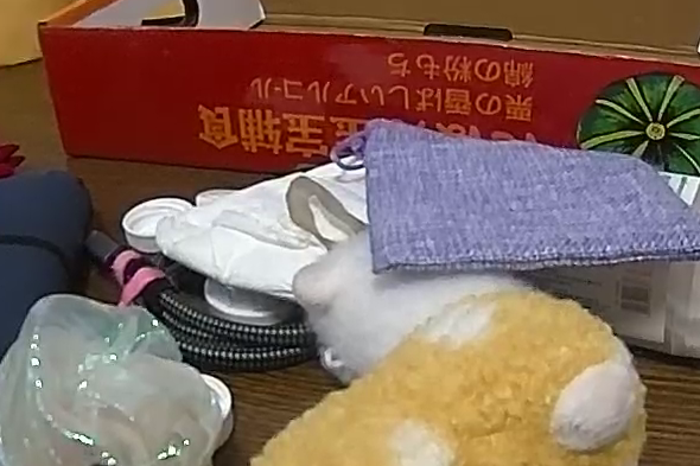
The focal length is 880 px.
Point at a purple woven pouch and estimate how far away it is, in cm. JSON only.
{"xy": [452, 199], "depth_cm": 27.5}
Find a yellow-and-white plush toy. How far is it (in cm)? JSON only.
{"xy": [491, 429], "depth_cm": 19.2}
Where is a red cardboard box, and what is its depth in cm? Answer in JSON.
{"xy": [254, 50], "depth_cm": 37.0}
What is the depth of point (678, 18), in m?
0.538
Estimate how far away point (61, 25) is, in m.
0.409
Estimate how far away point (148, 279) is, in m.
0.297
